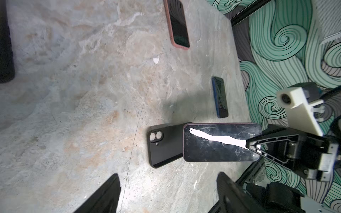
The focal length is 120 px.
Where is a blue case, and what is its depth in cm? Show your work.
Location: (220, 99)
Opposite edges: (216, 76), (223, 117)
Apparent size = √((223 − 216)² + (117 − 76)²) = 42 px
Real size ≈ 14.7 cm
Distance from the camera = focal length × real size / apparent size = 120 × 14.7 / 42 = 42.0 cm
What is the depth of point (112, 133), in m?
0.212
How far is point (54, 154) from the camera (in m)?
0.163
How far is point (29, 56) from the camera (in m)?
0.163
